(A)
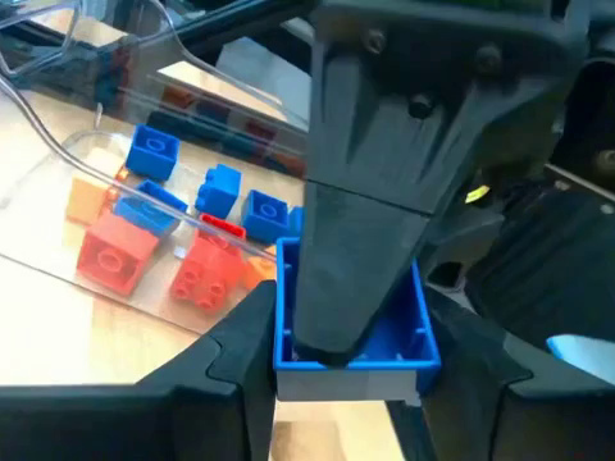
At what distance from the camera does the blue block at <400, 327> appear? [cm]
9.5 cm.
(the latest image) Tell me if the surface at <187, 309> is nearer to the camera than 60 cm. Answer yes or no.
Yes.
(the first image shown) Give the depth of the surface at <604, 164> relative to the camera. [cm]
13.6 cm.
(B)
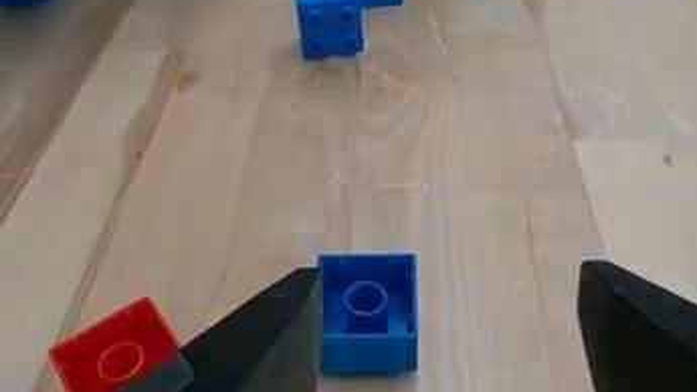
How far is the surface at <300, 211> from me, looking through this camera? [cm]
26.3 cm.
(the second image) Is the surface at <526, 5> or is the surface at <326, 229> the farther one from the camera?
The surface at <526, 5>.
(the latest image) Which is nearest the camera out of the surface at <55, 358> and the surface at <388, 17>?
The surface at <55, 358>.
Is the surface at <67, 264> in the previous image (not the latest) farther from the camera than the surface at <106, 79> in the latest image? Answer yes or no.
No.
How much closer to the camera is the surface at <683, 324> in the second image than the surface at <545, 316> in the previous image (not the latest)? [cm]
158.1 cm.
